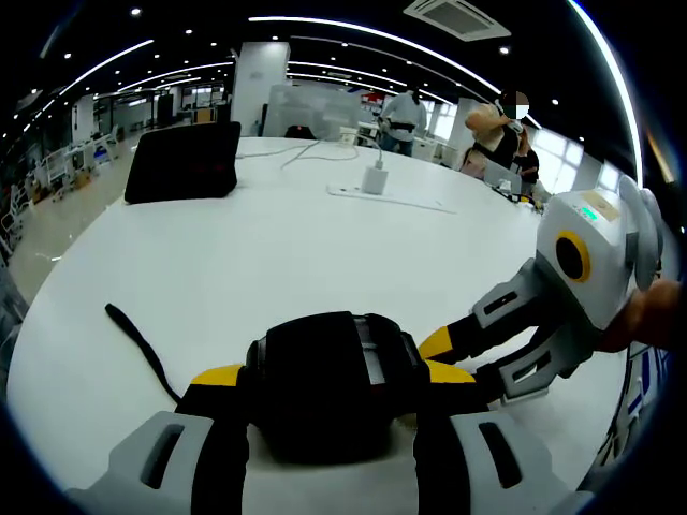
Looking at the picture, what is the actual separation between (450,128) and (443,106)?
0.721 metres

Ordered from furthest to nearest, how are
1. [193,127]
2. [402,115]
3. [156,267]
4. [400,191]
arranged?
[402,115]
[400,191]
[193,127]
[156,267]

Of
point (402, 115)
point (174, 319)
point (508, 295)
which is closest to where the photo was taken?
point (508, 295)

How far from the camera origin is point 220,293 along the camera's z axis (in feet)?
0.643

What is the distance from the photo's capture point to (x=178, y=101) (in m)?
3.277

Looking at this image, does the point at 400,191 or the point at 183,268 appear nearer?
the point at 183,268

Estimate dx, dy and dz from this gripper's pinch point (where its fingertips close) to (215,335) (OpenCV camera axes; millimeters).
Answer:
(-105, 2, 46)

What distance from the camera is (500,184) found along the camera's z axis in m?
0.962

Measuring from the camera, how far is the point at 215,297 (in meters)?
0.191

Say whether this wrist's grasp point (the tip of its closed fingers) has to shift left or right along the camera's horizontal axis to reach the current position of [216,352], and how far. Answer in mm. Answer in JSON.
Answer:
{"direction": "left", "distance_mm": 99}

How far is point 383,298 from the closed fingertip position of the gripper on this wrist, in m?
0.121

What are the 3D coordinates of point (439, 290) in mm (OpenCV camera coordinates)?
(122, 34, 251)

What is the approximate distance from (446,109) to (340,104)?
20.125 feet

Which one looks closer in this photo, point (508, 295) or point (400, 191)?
point (508, 295)

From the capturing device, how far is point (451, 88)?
14.083 feet

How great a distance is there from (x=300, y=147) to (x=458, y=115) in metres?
6.401

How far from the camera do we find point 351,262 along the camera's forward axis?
265 millimetres

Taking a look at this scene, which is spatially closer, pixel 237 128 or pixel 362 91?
pixel 237 128

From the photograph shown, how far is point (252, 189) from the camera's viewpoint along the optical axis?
386 mm

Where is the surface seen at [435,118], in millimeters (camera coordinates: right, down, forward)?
(2787, -4094, 5119)

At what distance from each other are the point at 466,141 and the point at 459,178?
5591 mm

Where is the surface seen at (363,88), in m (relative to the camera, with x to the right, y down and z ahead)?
(0.717, -4.856, 4.988)

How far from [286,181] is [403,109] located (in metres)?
2.808

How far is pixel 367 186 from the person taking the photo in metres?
0.429

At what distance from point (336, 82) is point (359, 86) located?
0.645m

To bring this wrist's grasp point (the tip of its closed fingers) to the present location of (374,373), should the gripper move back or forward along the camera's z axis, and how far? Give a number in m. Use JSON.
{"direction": "back", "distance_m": 0.037}

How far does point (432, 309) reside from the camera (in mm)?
224
